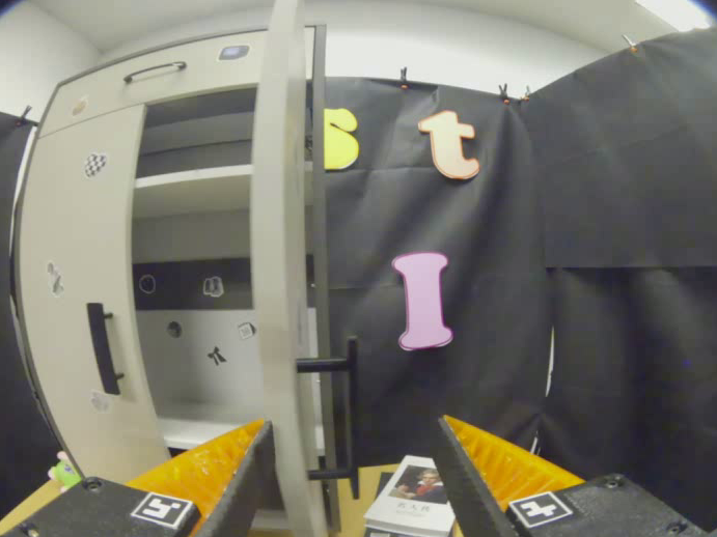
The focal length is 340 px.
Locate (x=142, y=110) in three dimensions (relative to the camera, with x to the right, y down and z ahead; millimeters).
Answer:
(-319, -282, 372)

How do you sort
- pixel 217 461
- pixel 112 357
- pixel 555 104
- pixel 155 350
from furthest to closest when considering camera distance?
1. pixel 555 104
2. pixel 155 350
3. pixel 112 357
4. pixel 217 461

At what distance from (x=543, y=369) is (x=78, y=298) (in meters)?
1.29

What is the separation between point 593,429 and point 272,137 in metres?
1.19

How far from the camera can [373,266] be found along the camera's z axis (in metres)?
0.96

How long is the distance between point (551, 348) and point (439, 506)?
74.7 centimetres

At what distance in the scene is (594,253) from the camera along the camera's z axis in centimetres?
79.7

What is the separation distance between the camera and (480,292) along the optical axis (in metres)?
0.99

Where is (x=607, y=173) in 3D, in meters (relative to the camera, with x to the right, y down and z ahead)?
(0.693, -0.321, 0.707)

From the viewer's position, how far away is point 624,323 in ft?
2.30

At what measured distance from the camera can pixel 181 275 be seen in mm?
662

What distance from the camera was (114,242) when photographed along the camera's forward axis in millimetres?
367

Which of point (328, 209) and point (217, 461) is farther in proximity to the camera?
point (328, 209)

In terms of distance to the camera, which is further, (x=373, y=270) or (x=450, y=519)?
(x=373, y=270)

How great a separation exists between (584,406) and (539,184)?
2.825 ft

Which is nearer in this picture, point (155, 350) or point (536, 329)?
point (155, 350)

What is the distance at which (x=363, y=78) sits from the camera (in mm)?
992

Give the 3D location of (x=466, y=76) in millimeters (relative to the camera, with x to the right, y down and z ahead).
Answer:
(411, -844, 1029)

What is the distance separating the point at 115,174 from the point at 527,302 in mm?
1138

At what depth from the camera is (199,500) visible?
0.230 feet

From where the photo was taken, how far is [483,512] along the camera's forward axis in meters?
0.07

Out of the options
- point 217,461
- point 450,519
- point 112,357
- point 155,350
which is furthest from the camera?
point 155,350

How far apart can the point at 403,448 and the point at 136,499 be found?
3.623ft
